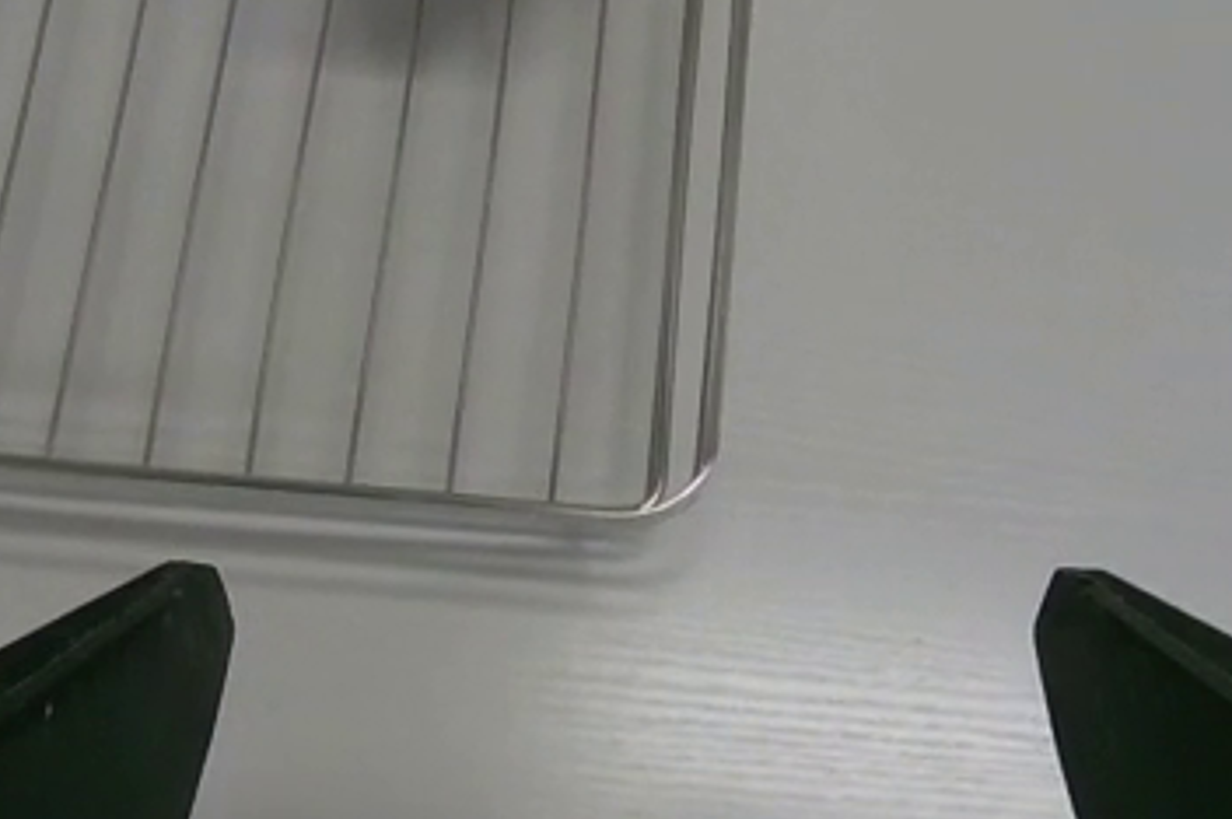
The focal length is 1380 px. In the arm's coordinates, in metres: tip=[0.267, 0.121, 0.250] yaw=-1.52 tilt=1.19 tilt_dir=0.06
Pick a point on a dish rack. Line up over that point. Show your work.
Dish rack: pixel (8, 134)
Where the gripper would land: (653, 770)
Gap right in the image ~ -0.211 m
Gap up in the image ~ 0.206 m
Image right, in the arm's axes = (cos(yaw), sin(yaw)) = (cos(-1.52), sin(-1.52)) = (0.051, -0.999)
Image up, in the arm's axes = (-sin(yaw), cos(yaw)) = (0.999, 0.051)
Move = gap right * image right + gap up * image up = -0.211 * (0.051, -0.999) + 0.206 * (0.999, 0.051) = (0.195, 0.221) m
New position = tip + move = (0.267, 0.121) + (0.195, 0.221) = (0.462, 0.342) m
Distance to move = sqrt(0.195**2 + 0.221**2) = 0.295 m
Already lined up (within 0.02 m)? 0.295 >= 0.02, so no
